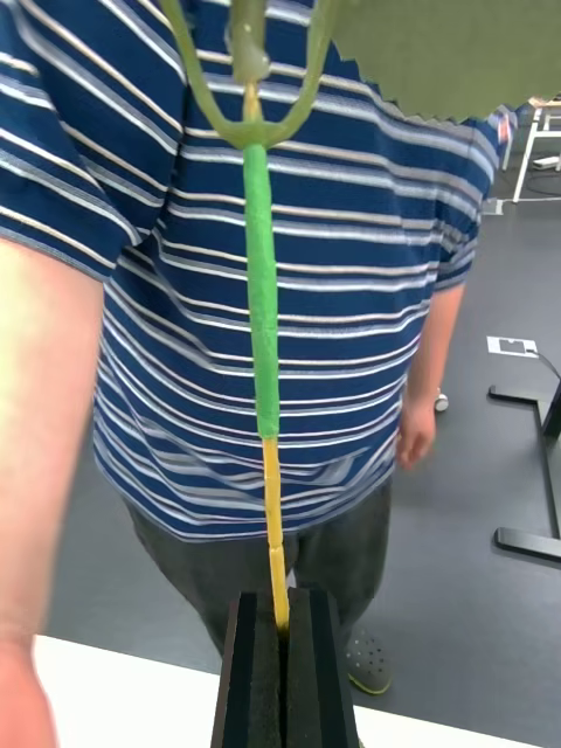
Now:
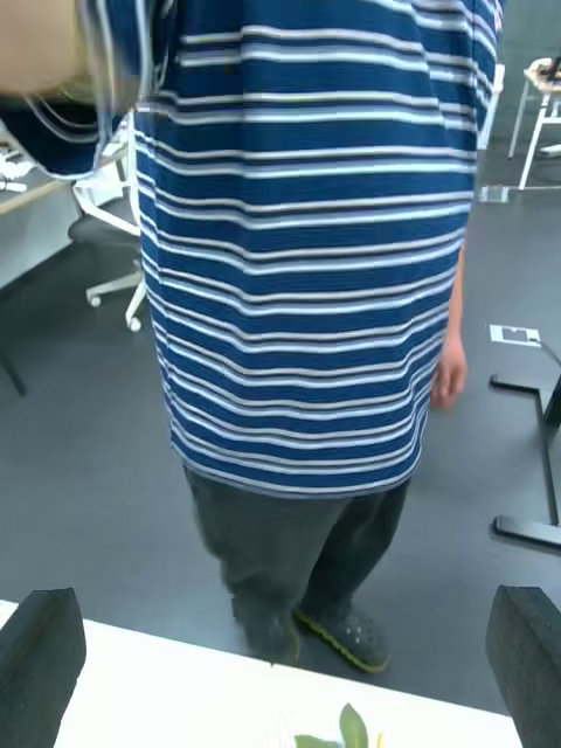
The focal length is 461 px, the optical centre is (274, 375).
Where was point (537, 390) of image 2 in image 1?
[535, 402]
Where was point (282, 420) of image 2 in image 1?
moved
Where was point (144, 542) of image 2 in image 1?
[144, 560]
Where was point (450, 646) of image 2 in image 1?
[453, 663]
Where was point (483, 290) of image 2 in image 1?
[479, 302]
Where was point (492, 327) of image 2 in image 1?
[490, 339]
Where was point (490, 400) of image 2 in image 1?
[488, 412]
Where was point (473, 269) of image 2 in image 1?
[470, 281]
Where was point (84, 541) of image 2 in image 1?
[84, 560]
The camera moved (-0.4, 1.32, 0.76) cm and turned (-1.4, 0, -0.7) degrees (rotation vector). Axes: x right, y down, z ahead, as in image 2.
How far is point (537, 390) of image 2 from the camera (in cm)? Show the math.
Same point in image 1: (535, 402)
Lens distortion: small
Corrected for the turn = (535, 402) rotated by (1.4, 0, 0.7) degrees = (534, 394)
Shift in y = 394 − 390 = 4 px, too small to triangulate
Depth ≈ 177.9 cm
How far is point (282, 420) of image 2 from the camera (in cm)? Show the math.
Same point in image 1: it moved, so can't triangulate
Depth ≈ 40.5 cm
